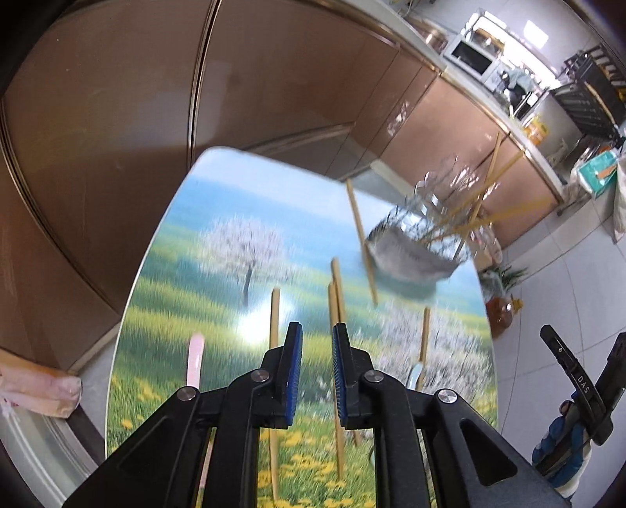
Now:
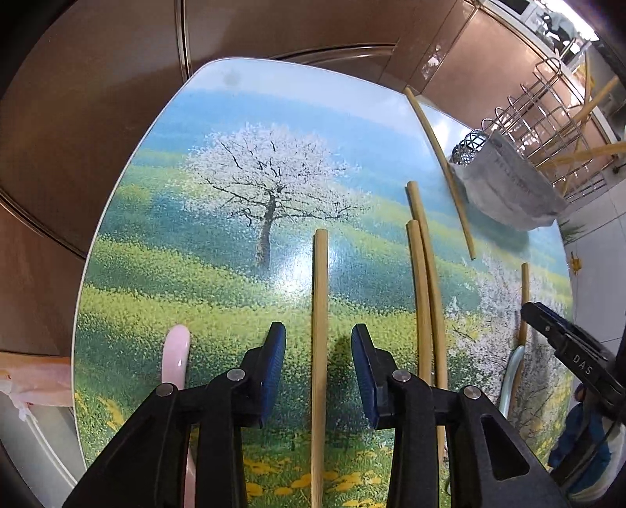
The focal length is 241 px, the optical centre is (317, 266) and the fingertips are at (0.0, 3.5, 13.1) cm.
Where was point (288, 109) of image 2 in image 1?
[261, 201]
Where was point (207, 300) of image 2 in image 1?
[213, 323]
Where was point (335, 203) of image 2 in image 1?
[285, 271]
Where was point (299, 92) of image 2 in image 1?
[268, 189]
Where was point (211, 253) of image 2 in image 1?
[216, 297]
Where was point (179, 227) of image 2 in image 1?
[196, 279]
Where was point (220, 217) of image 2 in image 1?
[221, 277]
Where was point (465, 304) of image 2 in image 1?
[368, 334]
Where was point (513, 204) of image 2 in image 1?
[409, 269]
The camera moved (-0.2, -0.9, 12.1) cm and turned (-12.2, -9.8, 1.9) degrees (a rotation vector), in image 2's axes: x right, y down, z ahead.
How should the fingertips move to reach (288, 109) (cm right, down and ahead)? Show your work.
Same point in image 1: (261, 201)
Lens distortion: too large to triangulate
Depth by eye ≈ 18.1 cm
Right of the camera ≈ -2.6 cm
Down from the camera ≈ -14.0 cm
From the fingertips = (right, down, depth) - fingertips = (-2.6, -14.0, 18.1) - (0.0, 3.5, 13.1) = (-2.6, -17.5, 5.0) cm
Would the fingertips close on that exact spot? no
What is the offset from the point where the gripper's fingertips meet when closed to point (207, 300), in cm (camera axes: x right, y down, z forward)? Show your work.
Same point in image 1: (213, 323)
Lens distortion: too large to triangulate
Depth by eye ≈ 12.3 cm
Right of the camera ≈ -6.1 cm
Down from the camera ≈ 1.9 cm
From the fingertips = (right, down, depth) - fingertips = (-6.1, 1.9, 12.3) - (0.0, 3.5, 13.1) = (-6.1, -1.6, -0.8) cm
Would the fingertips close on that exact spot? no
